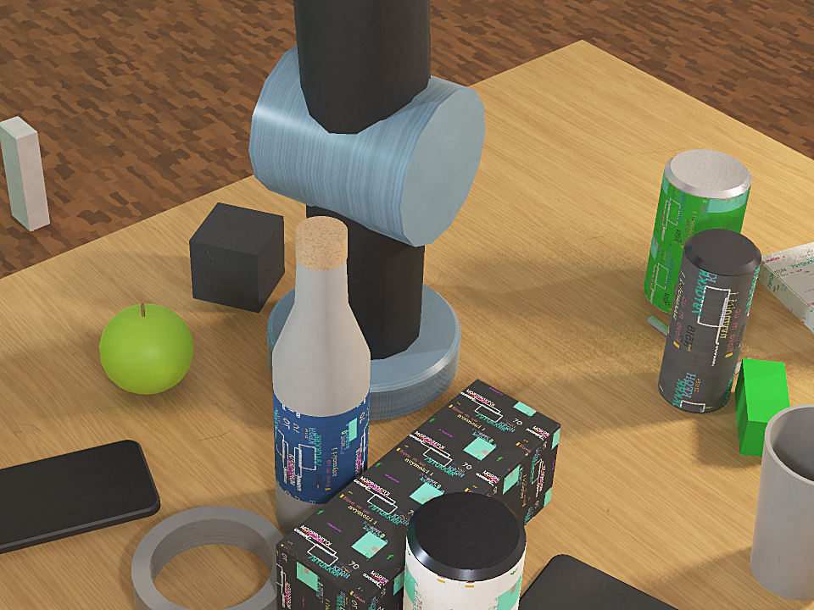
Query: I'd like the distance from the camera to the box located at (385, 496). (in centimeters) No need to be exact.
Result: 88
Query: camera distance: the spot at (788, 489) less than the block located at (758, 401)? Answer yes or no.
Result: yes
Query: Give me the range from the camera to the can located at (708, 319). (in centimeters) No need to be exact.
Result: 100
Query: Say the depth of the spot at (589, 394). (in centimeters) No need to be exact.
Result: 107
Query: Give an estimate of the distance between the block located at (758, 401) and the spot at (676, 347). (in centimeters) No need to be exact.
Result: 7
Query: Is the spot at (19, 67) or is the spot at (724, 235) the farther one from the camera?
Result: spot at (19, 67)
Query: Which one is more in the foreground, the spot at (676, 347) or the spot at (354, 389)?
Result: spot at (354, 389)
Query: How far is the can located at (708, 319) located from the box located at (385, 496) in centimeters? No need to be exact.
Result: 27
